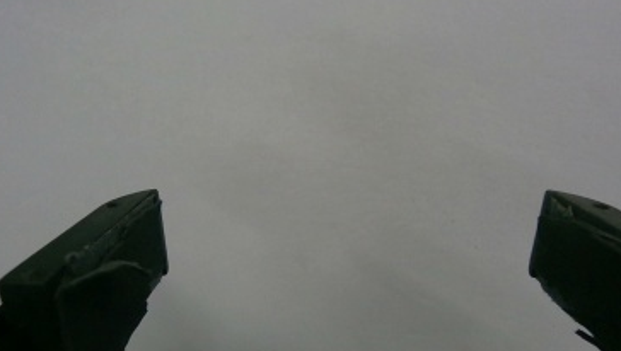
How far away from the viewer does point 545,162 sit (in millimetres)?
171

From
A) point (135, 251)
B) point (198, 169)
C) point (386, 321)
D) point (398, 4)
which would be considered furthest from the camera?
point (398, 4)

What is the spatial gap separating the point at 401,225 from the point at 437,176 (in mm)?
30

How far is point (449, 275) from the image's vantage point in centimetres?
16.0

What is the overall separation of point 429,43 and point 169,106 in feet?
0.48

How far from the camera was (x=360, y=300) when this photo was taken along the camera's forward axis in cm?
16.1

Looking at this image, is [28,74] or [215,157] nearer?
[215,157]

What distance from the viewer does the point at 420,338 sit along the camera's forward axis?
0.15 meters

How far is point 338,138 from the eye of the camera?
0.19 m

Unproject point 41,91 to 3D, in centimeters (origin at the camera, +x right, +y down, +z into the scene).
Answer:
(-16.3, -5.1, 22.5)

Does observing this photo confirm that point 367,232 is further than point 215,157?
No

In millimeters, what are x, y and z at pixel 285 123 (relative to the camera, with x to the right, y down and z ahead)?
(-13, -27, 196)

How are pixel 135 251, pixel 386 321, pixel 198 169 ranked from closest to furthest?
pixel 135 251 → pixel 386 321 → pixel 198 169

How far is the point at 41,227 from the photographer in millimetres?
192

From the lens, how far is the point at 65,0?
252 millimetres

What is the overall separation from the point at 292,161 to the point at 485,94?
10.3 centimetres

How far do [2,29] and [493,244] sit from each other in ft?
1.06

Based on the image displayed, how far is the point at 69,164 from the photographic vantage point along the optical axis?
0.668 feet

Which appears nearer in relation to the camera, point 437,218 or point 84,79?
point 437,218

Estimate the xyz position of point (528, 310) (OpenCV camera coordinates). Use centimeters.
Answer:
(9.1, 5.7, 15.2)

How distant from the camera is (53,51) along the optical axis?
23.5 cm

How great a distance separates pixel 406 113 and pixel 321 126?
4.4cm
